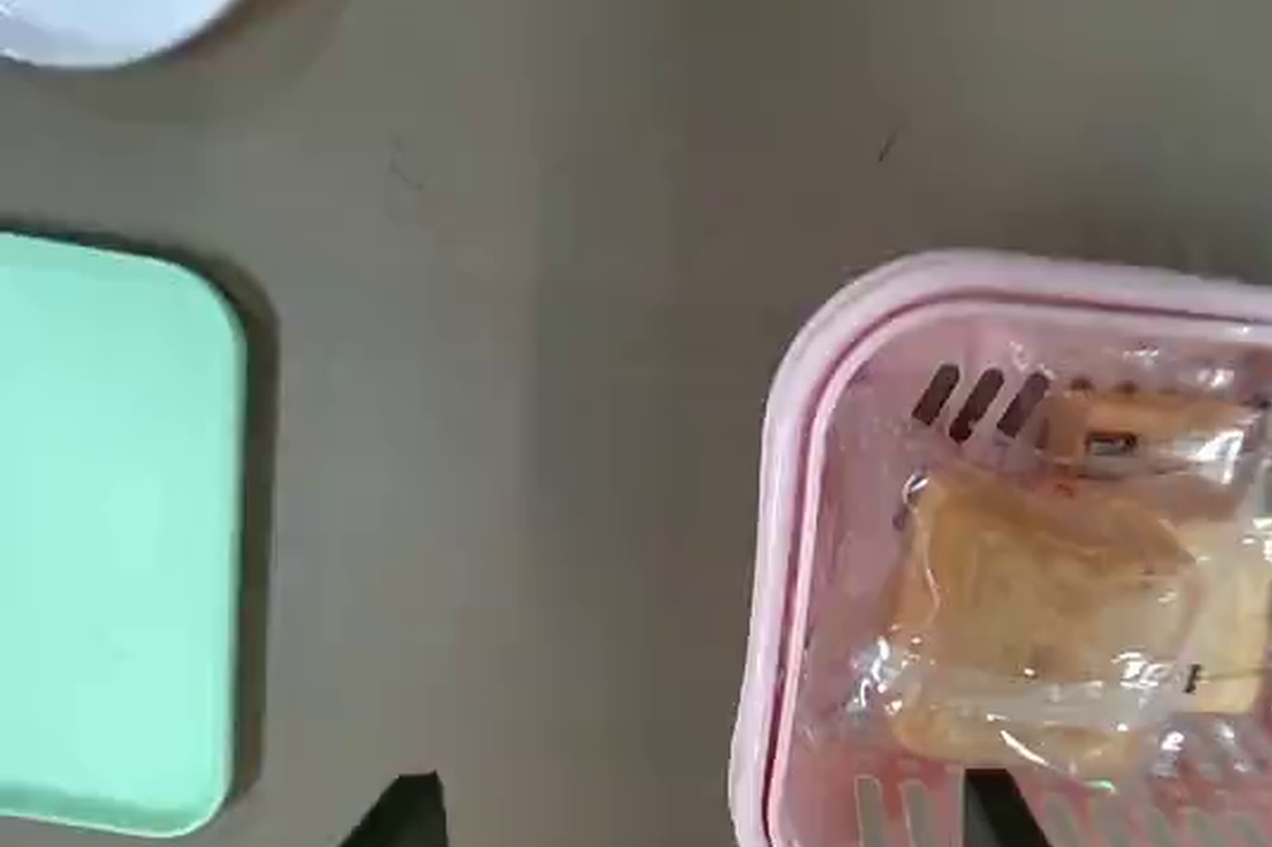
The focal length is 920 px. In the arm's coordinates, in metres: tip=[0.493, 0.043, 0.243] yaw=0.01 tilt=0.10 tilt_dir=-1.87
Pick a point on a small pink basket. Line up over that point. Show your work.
Small pink basket: pixel (846, 824)
Spot straight below the gripper: (760, 474)
Offset right in the picture ≈ 0.032 m
Offset up in the picture ≈ -0.108 m
Picture right, in the arm's axes = (cos(yaw), sin(yaw)) = (cos(0.01), sin(0.01)) = (1.000, 0.010)
Picture up, in the arm's axes = (-sin(yaw), cos(yaw)) = (-0.010, 1.000)
Move = offset right × picture right + offset up × picture up = 0.032 × (1.000, 0.010) + (-0.108) × (-0.010, 1.000) = (0.033, -0.108) m
Target = tip + move = (0.493, 0.043) + (0.033, -0.108) = (0.526, -0.065) m
Distance to move = √(0.033² + (-0.108)²) = 0.113 m
Lined up already (within 0.02 m)? 0.113 ≥ 0.02, so no
